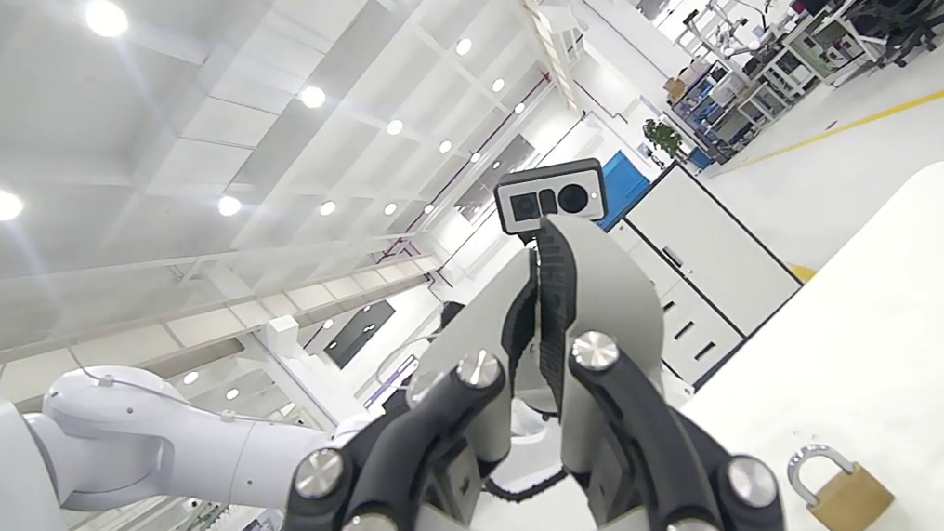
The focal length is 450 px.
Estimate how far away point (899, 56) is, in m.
3.83
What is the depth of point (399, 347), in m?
7.44
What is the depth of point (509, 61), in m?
6.70
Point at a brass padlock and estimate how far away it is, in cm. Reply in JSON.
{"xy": [847, 506], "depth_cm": 26.5}
